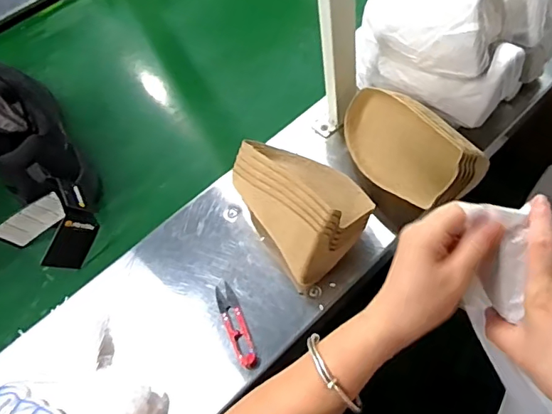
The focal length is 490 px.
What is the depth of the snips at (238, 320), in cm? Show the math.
Edges: (219, 283), (251, 369)
Real size ≈ 10.5 cm
Size in pixels = √((251 - 219)² + (369 - 283)²) = 92 px
Depth = focal length × real size / size in pixels = 490 × 10.5 / 92 = 55.9 cm
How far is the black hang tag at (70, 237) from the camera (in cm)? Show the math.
Edges: (86, 212), (59, 268)
Real size ≈ 7.9 cm
Size in pixels = √((86 - 59)² + (268 - 212)²) = 62 px
Depth = focal length × real size / size in pixels = 490 × 7.9 / 62 = 62.4 cm
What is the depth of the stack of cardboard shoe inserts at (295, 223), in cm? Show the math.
Edges: (241, 143), (349, 251)
Real size ≈ 18.4 cm
Size in pixels = √((349 - 241)² + (251 - 143)²) = 153 px
Depth = focal length × real size / size in pixels = 490 × 18.4 / 153 = 58.9 cm
